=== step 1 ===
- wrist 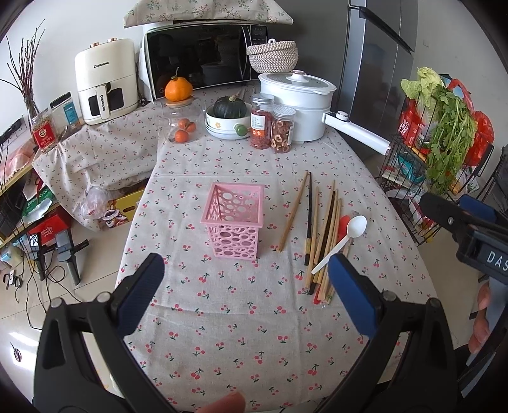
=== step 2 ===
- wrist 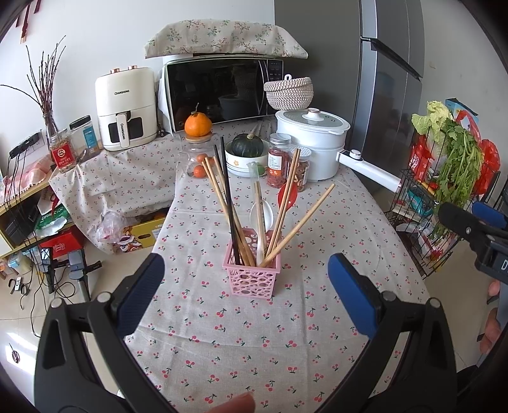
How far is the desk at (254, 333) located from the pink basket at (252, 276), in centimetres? 9.9
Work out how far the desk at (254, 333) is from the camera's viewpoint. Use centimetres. 25.2
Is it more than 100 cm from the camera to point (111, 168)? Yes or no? No
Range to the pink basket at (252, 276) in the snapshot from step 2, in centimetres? 26.6
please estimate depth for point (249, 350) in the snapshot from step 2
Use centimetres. 23.0
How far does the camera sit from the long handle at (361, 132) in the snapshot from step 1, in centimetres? 42.8
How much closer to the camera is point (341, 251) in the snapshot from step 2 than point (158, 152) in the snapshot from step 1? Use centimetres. 21.9
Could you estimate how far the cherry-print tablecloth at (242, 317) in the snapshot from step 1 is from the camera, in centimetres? 23.8
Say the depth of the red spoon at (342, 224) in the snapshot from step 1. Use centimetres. 34.4
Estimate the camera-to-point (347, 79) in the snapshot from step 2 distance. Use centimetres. 58.1
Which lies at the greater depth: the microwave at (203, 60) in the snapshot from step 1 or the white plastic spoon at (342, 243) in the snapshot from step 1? microwave
